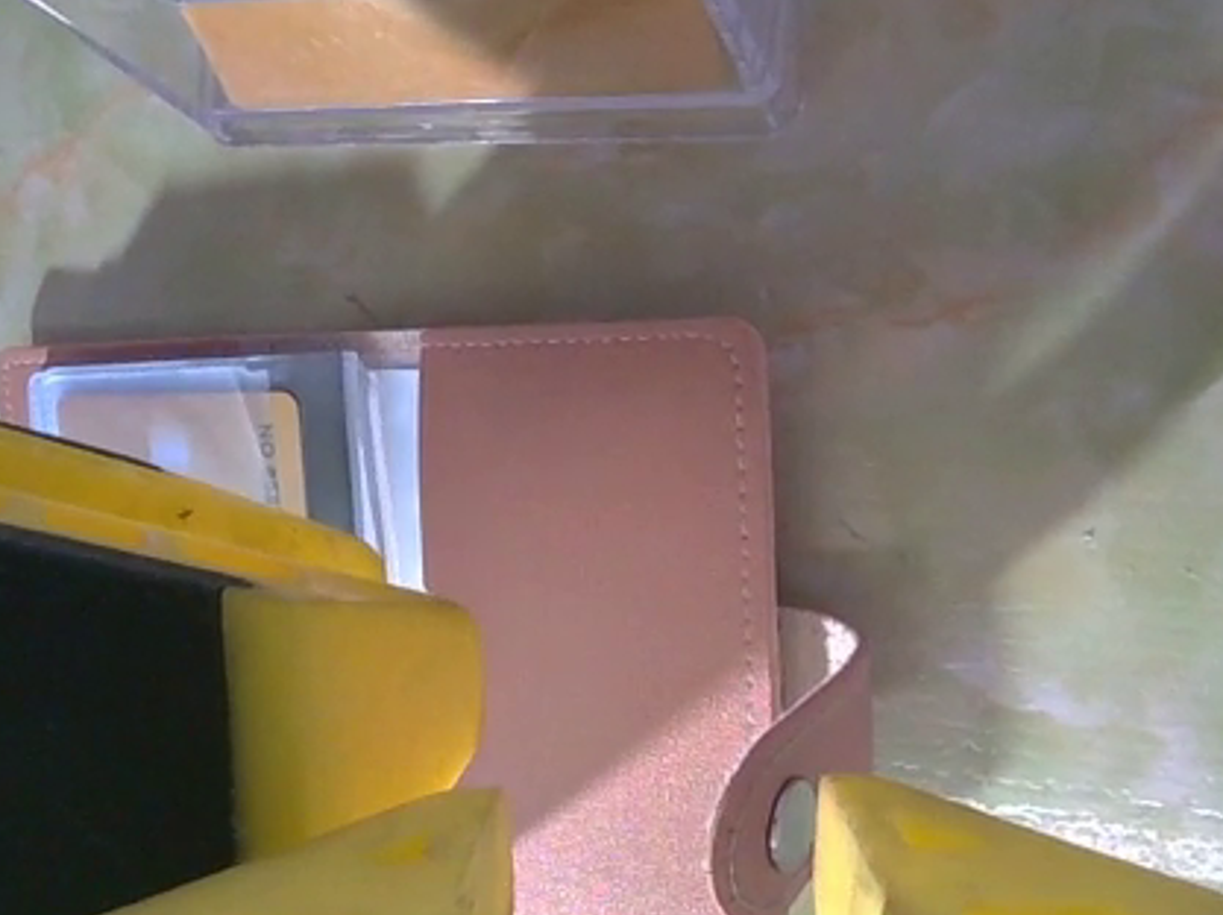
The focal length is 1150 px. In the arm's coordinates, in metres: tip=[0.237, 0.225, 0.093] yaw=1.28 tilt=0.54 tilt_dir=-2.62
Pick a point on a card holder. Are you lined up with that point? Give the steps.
Card holder: pixel (590, 626)
Where the gripper would land: (880, 597)
Gap right in the picture ≈ -0.039 m
Gap up in the picture ≈ -0.003 m
Picture right, in the arm's axes = (cos(yaw), sin(yaw)) = (cos(1.28), sin(1.28)) = (0.287, 0.958)
Picture up, in the arm's axes = (-sin(yaw), cos(yaw)) = (-0.958, 0.287)
Move = gap right * picture right + gap up * picture up = -0.039 * (0.287, 0.958) + (-0.003) * (-0.958, 0.287) = (-0.008, -0.038) m
Goal = tip + move = (0.237, 0.225) + (-0.008, -0.038) = (0.229, 0.187) m
Length of the move = sqrt((-0.008)^2 + (-0.038)^2) = 0.039 m
Lined up (within 0.02 m)? 0.039 >= 0.02, so no
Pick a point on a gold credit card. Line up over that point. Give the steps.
Gold credit card: pixel (458, 10)
Where the gripper would land: (880, 597)
Gap right in the picture ≈ -0.051 m
Gap up in the picture ≈ 0.085 m
Picture right, in the arm's axes = (cos(yaw), sin(yaw)) = (cos(1.28), sin(1.28)) = (0.287, 0.958)
Picture up, in the arm's axes = (-sin(yaw), cos(yaw)) = (-0.958, 0.287)
Move = gap right * picture right + gap up * picture up = -0.051 * (0.287, 0.958) + 0.085 * (-0.958, 0.287) = (-0.096, -0.024) m
Goal = tip + move = (0.237, 0.225) + (-0.096, -0.024) = (0.141, 0.201) m
Length of the move = sqrt((-0.096)^2 + (-0.024)^2) = 0.099 m
Lined up before the move (within 0.02 m)? 0.099 >= 0.02, so no
